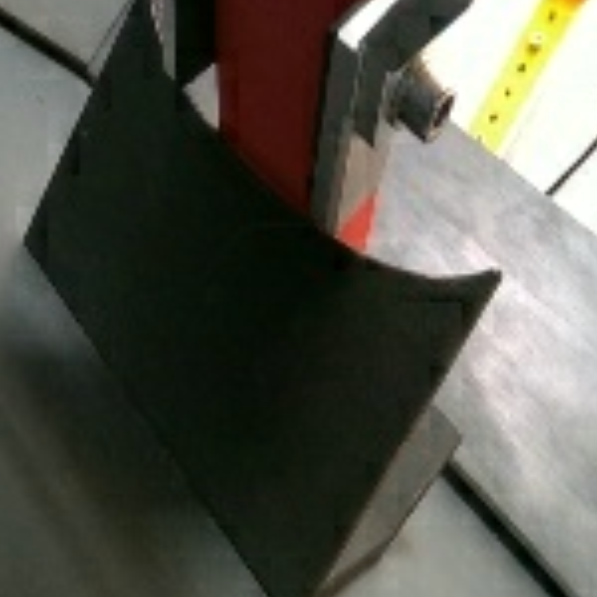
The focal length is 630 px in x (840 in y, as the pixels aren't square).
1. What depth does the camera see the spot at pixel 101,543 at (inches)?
4.6 inches
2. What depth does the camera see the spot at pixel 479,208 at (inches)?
18.0 inches
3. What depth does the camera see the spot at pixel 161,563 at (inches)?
5.0 inches
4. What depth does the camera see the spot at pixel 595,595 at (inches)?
13.1 inches
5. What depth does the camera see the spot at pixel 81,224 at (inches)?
7.1 inches
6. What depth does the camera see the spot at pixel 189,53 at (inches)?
5.7 inches
